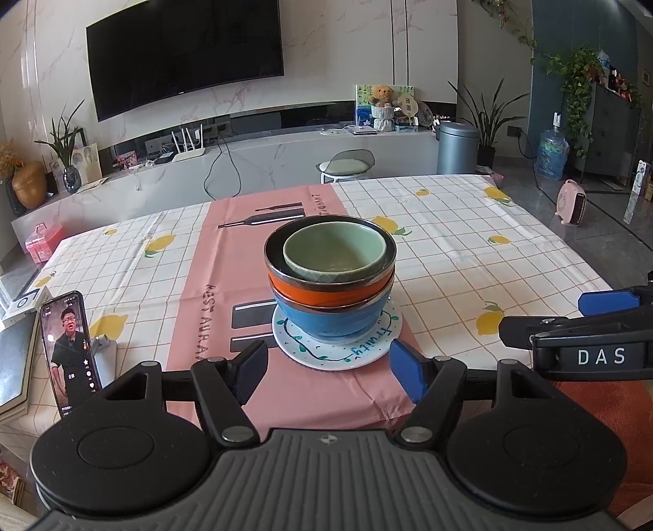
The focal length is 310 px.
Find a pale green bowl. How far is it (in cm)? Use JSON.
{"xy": [329, 251], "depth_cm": 31.5}
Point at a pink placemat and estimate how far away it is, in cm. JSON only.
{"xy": [227, 275], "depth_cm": 43.7}
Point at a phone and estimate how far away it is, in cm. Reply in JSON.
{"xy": [76, 351], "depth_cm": 24.3}
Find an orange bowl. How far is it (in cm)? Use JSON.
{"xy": [327, 299], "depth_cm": 25.8}
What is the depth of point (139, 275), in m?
0.453
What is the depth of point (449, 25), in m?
1.377
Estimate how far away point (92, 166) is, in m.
1.454
